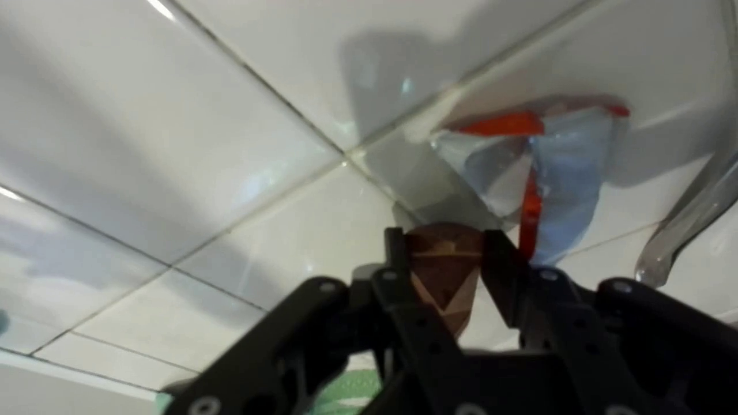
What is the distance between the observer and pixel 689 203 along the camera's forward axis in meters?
0.16

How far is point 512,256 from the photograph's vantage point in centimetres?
14.2

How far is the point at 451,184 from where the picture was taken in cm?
15.9

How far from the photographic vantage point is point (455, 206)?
16.9 centimetres

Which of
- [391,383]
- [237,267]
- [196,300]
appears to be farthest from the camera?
[196,300]

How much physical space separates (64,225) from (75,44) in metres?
0.09

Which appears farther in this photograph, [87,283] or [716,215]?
[87,283]

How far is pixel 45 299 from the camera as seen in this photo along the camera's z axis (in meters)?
0.22

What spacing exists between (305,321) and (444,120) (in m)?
0.08

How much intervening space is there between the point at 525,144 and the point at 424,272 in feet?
0.21

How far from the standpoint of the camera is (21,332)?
0.821ft

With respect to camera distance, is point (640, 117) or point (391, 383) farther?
point (640, 117)

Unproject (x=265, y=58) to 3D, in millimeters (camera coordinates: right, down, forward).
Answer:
(-29, -43, 119)

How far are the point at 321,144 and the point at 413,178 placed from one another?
37mm

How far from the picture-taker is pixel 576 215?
14.0 cm

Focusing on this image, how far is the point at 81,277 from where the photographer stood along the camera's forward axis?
0.674 ft

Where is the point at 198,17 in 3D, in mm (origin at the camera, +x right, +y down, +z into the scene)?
(-44, -50, 110)

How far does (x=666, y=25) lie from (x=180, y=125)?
5.68 inches

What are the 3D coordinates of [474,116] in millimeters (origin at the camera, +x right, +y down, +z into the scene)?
(34, -30, 135)

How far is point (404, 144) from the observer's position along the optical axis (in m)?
0.14

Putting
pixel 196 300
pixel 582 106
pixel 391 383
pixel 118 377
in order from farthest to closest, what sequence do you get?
pixel 118 377 → pixel 196 300 → pixel 582 106 → pixel 391 383

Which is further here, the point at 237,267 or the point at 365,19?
the point at 237,267

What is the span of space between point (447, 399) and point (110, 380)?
1.080ft
